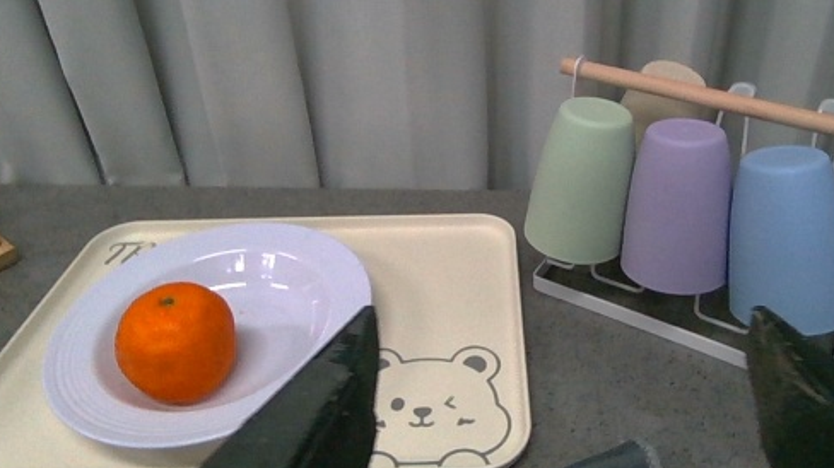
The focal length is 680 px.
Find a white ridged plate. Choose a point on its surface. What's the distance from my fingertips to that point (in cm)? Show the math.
Where the fingertips would meet: at (548, 323), depth: about 10.0 cm
White ridged plate: at (291, 280), depth: about 55.2 cm
Forward = object depth - fingertip depth = 55.2 - 10.0 = 45.2 cm
Right of the fingertips: about -17.3 cm
Down from the fingertips: about 6.7 cm
Straight-line distance = sqrt(forward^2 + right^2 + down^2) = sqrt(45.2^2 + (-17.3)^2 + 6.7^2) = 48.9 cm
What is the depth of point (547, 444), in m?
0.43
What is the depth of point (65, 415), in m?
0.41
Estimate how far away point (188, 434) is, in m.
0.40
